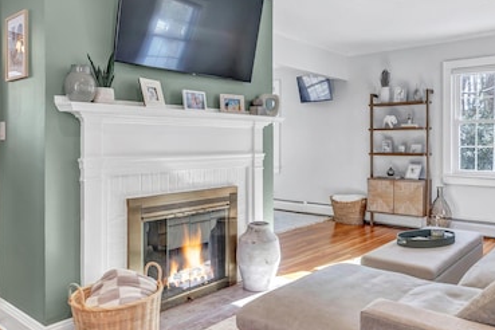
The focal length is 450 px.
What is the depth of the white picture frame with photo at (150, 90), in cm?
278.7
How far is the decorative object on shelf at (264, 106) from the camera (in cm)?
354.9
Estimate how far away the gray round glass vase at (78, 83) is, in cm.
234.8
